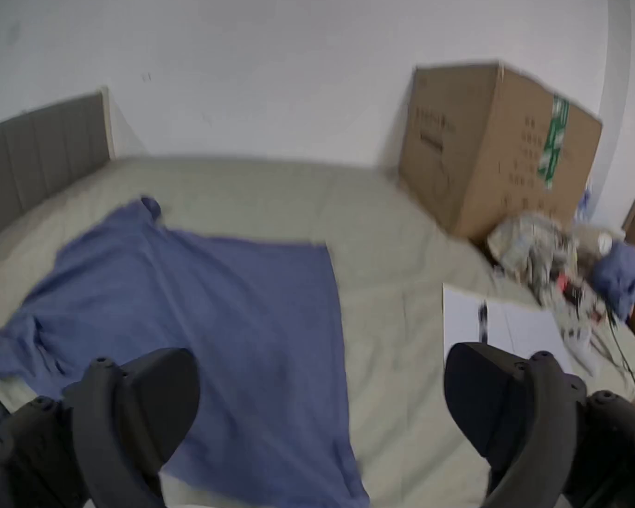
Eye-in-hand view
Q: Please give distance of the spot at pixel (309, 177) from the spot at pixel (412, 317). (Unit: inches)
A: 27.5
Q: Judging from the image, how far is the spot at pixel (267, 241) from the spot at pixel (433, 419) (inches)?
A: 18.9
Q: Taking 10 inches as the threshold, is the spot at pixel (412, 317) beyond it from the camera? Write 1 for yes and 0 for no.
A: 1
